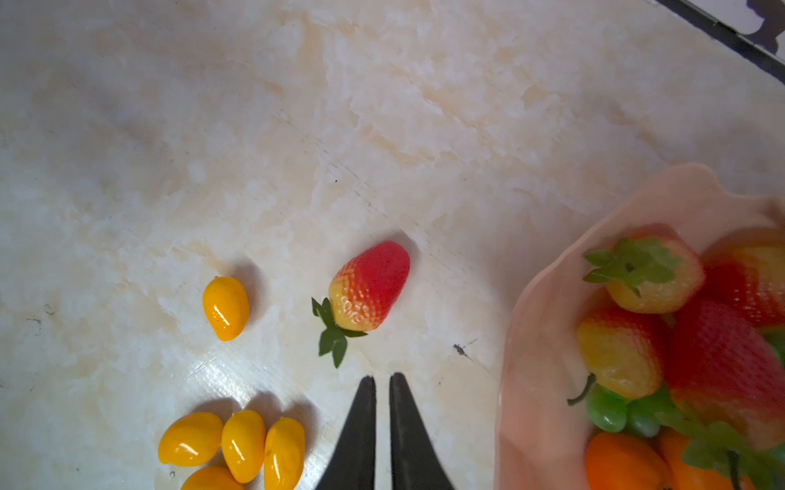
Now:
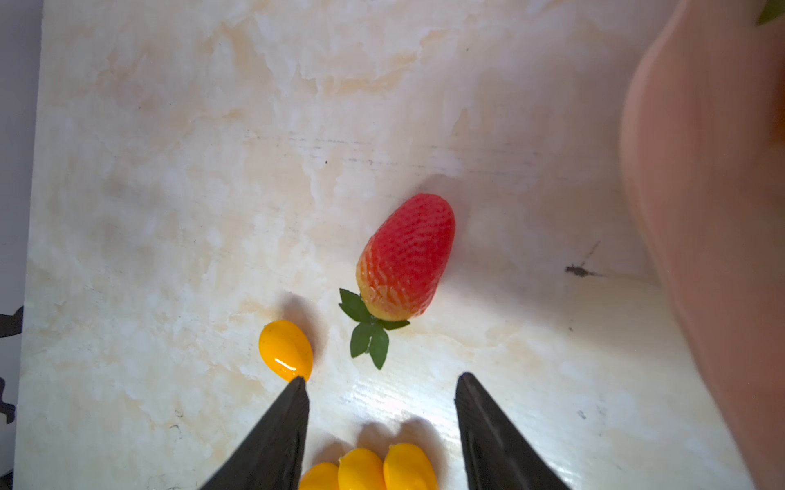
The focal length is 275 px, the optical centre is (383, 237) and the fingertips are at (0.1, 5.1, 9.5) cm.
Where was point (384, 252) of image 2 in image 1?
[366, 279]
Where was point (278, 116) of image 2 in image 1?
[315, 120]
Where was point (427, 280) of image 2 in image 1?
[382, 312]
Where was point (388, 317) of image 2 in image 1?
[352, 327]
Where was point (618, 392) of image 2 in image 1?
[447, 432]
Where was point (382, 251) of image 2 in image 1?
[364, 277]
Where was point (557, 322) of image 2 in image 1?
[434, 376]
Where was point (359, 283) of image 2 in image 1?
[331, 291]
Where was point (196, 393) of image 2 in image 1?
[87, 299]
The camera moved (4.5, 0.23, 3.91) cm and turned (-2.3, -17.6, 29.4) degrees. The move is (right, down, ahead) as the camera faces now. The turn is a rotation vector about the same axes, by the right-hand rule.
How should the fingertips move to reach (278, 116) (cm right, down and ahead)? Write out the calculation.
Match in image 1: (315, 120)
Lens distortion: small
With the camera's turn undone = (315, 120) rotated by (2.3, 17.6, -29.4) degrees = (348, 140)
Shift in x = 348 - 278 = 70 px
Pixels from centre = 348 - 383 = -35 px
Depth = (focal length * move right - pixels from centre * move ahead) / shift = (275 * 4.5 - (-35) * 3.91) / 70 = (1237.5 - (-136.85)) / 70 = 1374.35 / 70 = 19.6 cm
Right of the camera ≈ -7.5 cm
Down from the camera ≈ -8.0 cm
From the fingertips = (right, down, depth) - fingertips = (-7.5, -8.0, 19.6) - (0.1, 5.1, 9.5) = (-7.6, -13.1, 10.1) cm
Between the fingers? no
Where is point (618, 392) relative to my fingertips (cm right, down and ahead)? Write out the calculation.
Match in image 1: (447, 432)
Lens distortion: small, but non-square pixels can throw off triangulation
Depth by eye ≈ 11.8 cm
Right of the camera ≈ 10.1 cm
Down from the camera ≈ 6.2 cm
From the fingertips = (right, down, depth) - fingertips = (10.1, 6.2, 11.8) - (0.1, 5.1, 9.5) = (10.0, 1.1, 2.3) cm
Between the fingers? no
